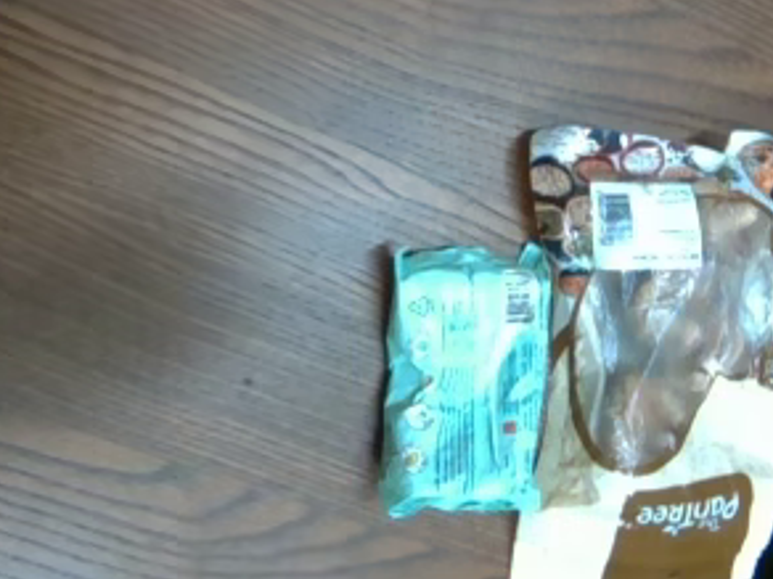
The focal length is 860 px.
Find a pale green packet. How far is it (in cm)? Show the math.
Location: (472, 294)
Opposite edges: (459, 509), (472, 251)
Span in the image = sqrt((472 - 459)^2 + (509 - 251)^2) = 258 px
Physical span ≈ 11.4 cm
Distance from the camera = focal length * physical span / span in the image = 860 * 11.4 / 258 = 38.0 cm
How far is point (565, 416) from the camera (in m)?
0.397
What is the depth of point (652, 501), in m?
0.395
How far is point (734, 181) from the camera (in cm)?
39.9
